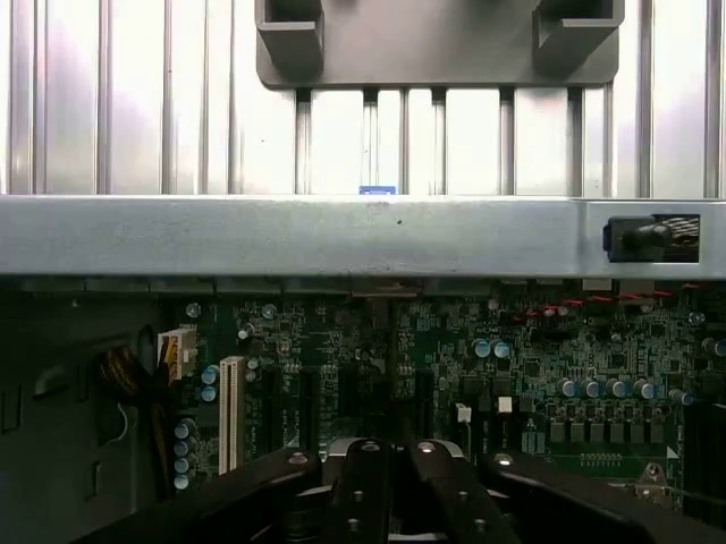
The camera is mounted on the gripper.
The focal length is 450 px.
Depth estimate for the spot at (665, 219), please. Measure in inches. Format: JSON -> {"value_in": 3.6}
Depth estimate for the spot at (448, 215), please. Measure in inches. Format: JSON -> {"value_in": 3.6}
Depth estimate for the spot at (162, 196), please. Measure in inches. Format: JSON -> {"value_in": 3.6}
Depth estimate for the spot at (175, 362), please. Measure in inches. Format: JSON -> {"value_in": 8.7}
